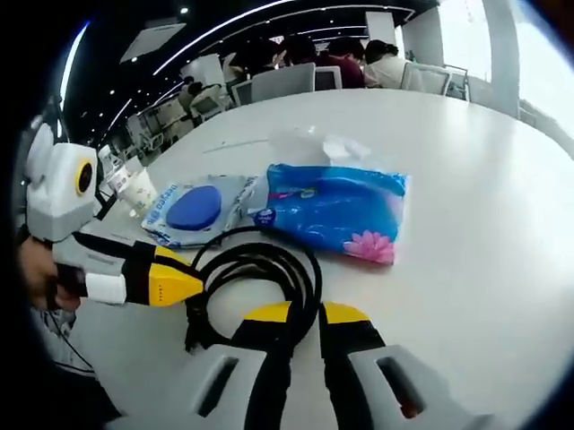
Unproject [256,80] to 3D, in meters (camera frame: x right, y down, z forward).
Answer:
(-0.298, -0.921, 0.984)

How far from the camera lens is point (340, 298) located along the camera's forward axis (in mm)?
133

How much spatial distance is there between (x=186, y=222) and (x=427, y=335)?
11.28 inches

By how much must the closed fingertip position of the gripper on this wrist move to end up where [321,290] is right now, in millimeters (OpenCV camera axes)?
(4, -1, 7)

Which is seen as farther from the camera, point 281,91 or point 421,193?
point 281,91

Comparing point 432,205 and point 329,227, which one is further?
point 432,205

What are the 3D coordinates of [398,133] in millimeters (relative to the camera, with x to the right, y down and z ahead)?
(190, -166, 309)

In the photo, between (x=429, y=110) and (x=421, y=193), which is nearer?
(x=421, y=193)

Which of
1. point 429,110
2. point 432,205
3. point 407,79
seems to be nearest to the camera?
point 432,205

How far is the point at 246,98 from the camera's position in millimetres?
1572

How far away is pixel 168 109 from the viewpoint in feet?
10.893

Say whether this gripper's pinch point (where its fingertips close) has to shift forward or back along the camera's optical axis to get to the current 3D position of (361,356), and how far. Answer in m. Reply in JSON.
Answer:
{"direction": "back", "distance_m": 0.073}

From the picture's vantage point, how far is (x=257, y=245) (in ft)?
0.546

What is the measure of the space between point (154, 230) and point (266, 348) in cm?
26.7

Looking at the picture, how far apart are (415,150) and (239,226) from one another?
29.0 cm

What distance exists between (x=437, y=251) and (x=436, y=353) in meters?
0.091

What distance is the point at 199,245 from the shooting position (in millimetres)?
195

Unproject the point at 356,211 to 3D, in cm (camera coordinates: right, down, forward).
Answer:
(4.3, -0.5, 14.6)

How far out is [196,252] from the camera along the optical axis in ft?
0.643

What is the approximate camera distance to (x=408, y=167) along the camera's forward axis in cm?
22.9

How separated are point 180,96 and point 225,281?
3.753 metres

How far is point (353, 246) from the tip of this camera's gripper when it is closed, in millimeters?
47

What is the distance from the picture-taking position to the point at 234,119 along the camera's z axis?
68.6 cm

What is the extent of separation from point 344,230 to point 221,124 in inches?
30.27

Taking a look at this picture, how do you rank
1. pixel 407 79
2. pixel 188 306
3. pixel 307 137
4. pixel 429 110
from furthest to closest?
pixel 407 79
pixel 429 110
pixel 307 137
pixel 188 306

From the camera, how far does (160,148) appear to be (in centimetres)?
343.6

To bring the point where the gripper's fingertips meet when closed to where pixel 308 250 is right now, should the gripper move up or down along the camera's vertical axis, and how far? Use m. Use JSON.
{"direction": "up", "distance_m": 0.029}
